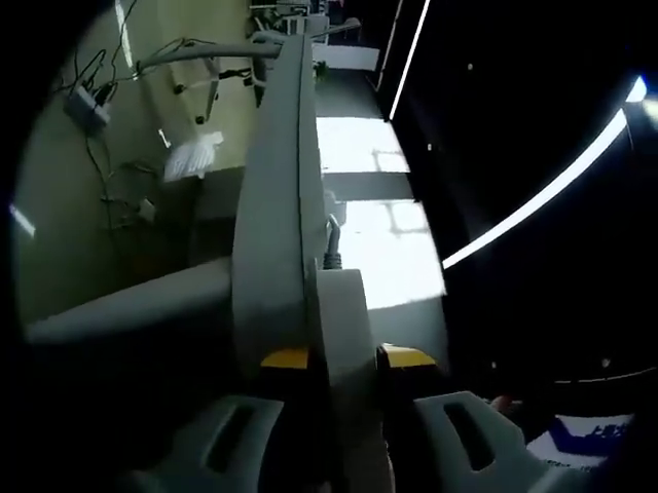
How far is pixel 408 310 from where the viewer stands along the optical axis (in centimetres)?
300.9

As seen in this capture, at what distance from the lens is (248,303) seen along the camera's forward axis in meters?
0.146

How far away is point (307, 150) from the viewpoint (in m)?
0.202

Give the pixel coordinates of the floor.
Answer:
(72,236)

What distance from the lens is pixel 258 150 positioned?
19.2cm

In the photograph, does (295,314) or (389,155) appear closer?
(295,314)

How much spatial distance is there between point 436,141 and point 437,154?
0.769 ft

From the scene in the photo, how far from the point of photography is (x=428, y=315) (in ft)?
9.881

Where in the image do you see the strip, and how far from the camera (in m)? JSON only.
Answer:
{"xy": [345, 329], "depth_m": 0.108}

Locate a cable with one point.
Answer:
[333, 238]

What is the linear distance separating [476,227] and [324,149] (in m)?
3.044

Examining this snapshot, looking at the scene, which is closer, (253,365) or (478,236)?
(253,365)

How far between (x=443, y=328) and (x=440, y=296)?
0.519 meters

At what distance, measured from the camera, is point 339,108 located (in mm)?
4425

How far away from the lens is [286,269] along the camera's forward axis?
6.19 inches

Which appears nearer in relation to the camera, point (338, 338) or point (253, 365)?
point (338, 338)

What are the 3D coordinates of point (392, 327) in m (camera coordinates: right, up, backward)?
(0.700, -1.148, -2.904)

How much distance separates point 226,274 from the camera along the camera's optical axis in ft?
0.544

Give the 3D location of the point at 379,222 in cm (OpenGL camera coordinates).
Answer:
(58.9, 40.0, -345.6)

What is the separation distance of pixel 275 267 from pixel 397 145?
15.609 ft

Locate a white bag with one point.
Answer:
(191, 157)
